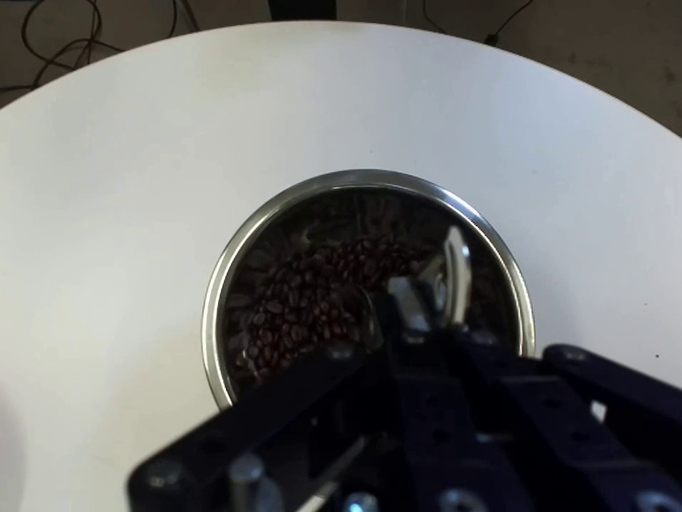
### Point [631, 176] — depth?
Somewhere near 41.5 centimetres.

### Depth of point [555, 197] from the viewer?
Point [555, 197] sits about 41.2 centimetres away.

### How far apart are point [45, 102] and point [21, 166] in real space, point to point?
I'd say 6.0 centimetres.

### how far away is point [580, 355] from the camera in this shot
Approximately 12.3 centimetres.

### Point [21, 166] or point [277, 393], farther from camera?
The farther one is point [21, 166].

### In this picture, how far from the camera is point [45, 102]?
The depth is 43.7 centimetres.

